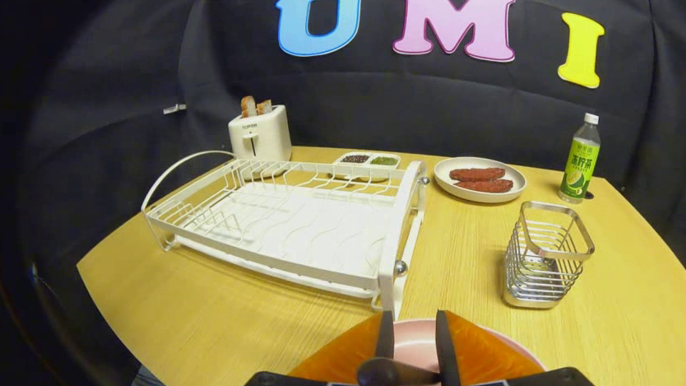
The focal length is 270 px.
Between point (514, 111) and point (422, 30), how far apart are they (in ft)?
1.245

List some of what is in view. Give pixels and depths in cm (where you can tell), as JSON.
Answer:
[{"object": "white dish rack", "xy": [295, 228], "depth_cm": 42.3}, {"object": "green bottle", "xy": [581, 160], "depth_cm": 36.7}, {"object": "wire basket", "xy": [547, 256]}, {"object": "white toaster", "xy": [260, 132], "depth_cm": 56.9}, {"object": "small two-part dish", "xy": [368, 160], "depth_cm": 65.3}, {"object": "table", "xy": [213, 310], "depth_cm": 27.9}]

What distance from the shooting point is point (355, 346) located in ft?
0.325

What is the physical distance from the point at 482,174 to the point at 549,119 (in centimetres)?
36.8

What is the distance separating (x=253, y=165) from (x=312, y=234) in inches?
11.50

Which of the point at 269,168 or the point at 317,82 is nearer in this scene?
the point at 269,168

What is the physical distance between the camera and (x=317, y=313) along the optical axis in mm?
264

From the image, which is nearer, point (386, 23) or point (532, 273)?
point (532, 273)

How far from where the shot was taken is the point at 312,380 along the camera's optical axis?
0.227 ft

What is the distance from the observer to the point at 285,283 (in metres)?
0.312

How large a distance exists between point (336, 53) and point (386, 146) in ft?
1.208

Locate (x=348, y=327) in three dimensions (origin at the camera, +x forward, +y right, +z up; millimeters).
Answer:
(243, -3, -155)

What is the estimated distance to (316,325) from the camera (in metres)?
0.249

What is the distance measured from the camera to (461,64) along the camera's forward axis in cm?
61.0

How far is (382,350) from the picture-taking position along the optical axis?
93mm

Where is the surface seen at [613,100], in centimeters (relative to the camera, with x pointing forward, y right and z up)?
(47.5, 81.4, 37.2)

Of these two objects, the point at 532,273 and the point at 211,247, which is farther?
the point at 211,247

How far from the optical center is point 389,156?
0.666 metres
